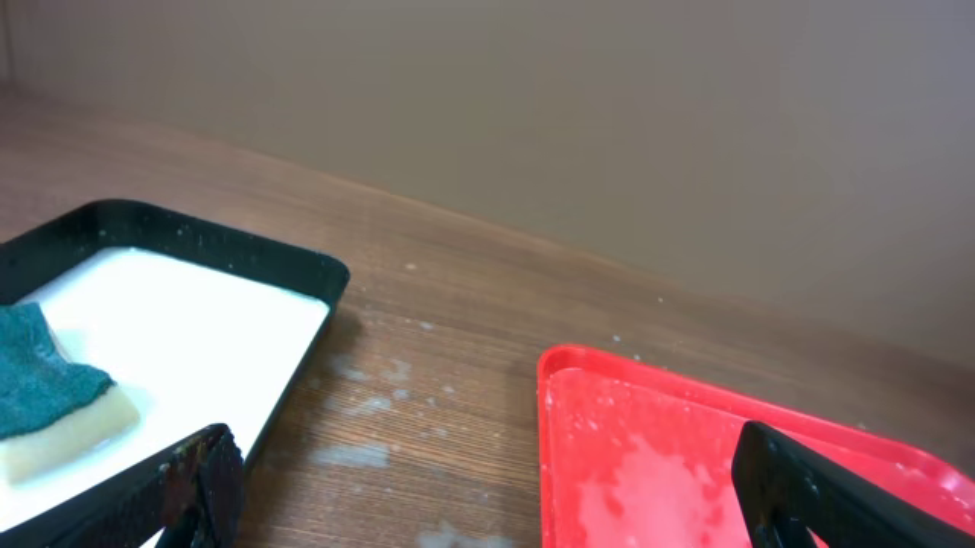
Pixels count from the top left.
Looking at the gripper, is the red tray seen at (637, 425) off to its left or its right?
right
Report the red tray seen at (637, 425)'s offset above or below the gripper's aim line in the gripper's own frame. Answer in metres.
0.196 m down
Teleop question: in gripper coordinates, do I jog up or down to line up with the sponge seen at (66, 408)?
down
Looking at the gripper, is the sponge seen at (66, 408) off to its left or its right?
left
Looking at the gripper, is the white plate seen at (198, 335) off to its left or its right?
left
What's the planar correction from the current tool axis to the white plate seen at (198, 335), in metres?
0.185 m to the left / 0.100 m down
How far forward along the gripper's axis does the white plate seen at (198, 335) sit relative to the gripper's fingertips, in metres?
0.194 m
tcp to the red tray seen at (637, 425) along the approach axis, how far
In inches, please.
8.6 in
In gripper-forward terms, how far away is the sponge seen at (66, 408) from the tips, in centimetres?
10.2 cm
